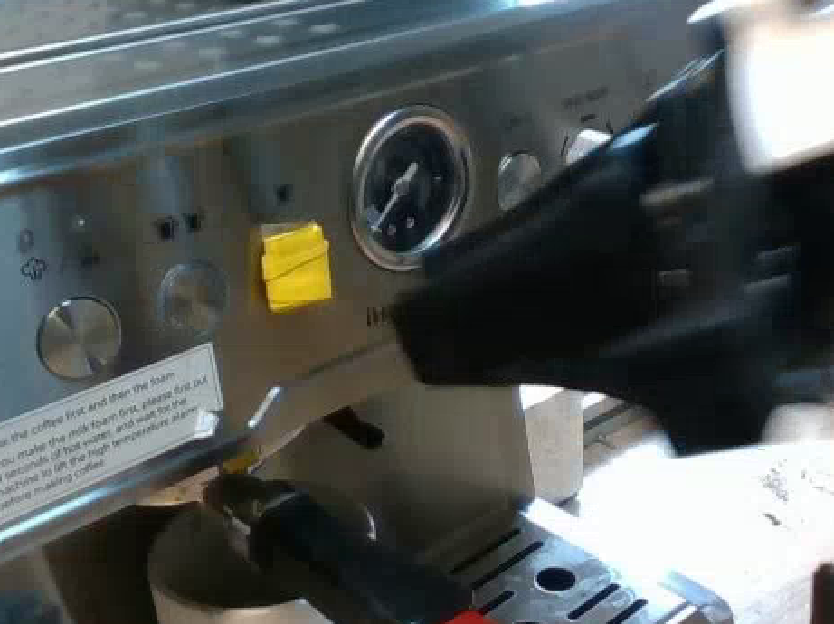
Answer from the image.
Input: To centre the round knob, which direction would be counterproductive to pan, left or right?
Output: right
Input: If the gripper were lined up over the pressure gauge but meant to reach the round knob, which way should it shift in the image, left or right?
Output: left
